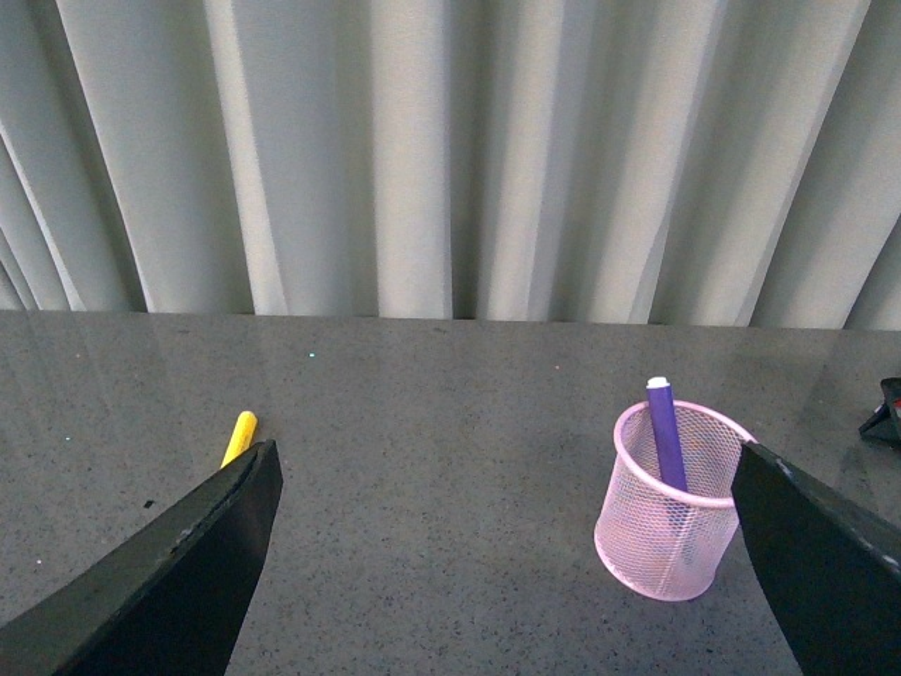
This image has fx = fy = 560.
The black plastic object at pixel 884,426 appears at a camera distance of 50.8cm.
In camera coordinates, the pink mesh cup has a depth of 33.0cm.
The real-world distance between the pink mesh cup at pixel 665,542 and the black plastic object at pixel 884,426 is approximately 32.5cm.
